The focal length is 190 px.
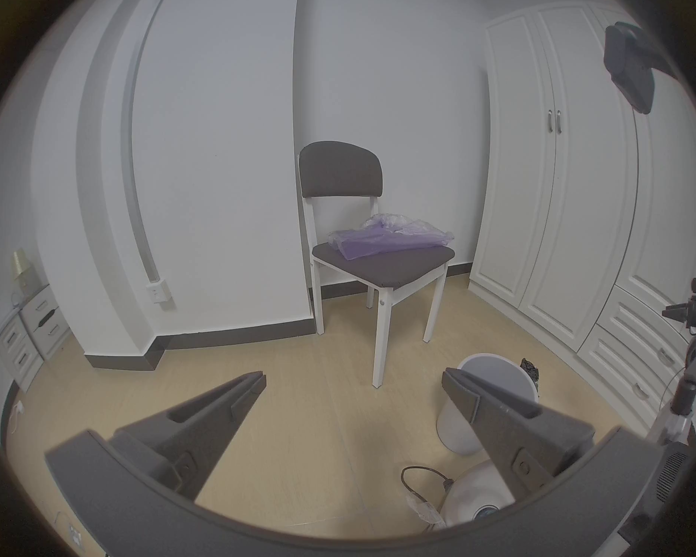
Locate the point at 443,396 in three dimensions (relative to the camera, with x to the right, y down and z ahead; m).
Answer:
(0.336, 0.415, 0.570)

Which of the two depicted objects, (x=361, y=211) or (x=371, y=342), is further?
(x=361, y=211)

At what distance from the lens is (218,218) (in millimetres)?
587

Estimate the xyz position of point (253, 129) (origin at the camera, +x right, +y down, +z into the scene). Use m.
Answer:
(-0.311, -0.487, 0.495)

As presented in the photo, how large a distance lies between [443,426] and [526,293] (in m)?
0.831

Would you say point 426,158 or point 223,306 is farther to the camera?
point 426,158

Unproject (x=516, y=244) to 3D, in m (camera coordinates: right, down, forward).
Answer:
(0.893, -0.180, 0.813)

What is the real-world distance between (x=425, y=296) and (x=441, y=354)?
18.57 inches

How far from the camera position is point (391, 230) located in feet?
2.031

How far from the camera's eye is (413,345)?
80.7cm

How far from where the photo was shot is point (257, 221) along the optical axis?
24.86 inches

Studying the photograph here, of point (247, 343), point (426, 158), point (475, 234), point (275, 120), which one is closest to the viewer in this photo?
point (275, 120)

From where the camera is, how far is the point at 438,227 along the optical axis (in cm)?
118.7

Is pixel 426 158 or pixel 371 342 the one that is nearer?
pixel 371 342

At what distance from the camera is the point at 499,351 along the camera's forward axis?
71.7cm

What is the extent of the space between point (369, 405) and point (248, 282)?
63.4 centimetres

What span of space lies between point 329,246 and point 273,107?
1.689 ft

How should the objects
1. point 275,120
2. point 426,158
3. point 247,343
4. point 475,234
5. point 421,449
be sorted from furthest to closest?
point 475,234 → point 426,158 → point 247,343 → point 275,120 → point 421,449

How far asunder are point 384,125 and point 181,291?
1238 millimetres

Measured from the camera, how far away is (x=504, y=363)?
0.416 meters

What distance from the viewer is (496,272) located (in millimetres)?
965

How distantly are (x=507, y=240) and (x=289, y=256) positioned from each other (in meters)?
1.117

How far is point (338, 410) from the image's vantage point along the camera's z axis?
556 millimetres
